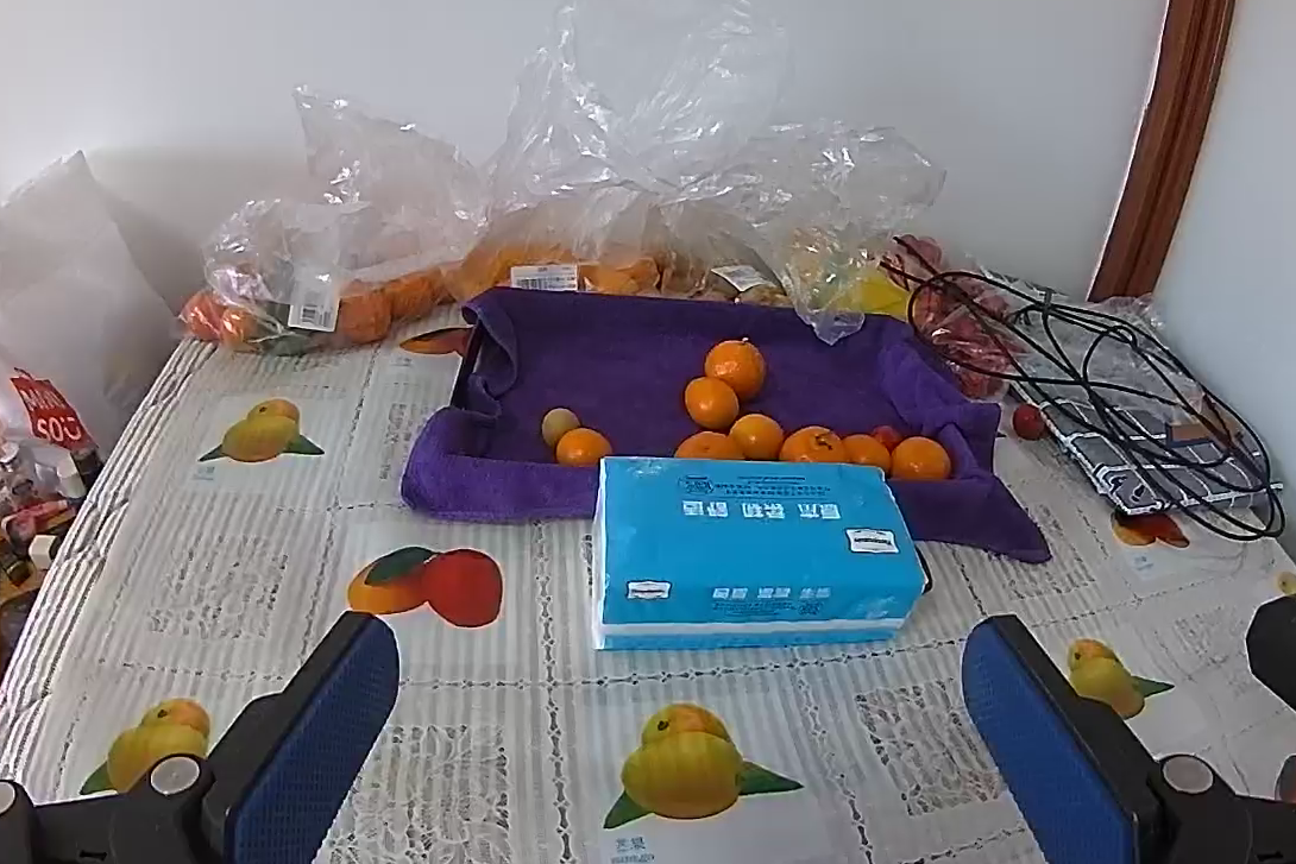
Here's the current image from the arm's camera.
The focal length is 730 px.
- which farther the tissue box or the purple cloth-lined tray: The purple cloth-lined tray
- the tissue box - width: 0.09 m
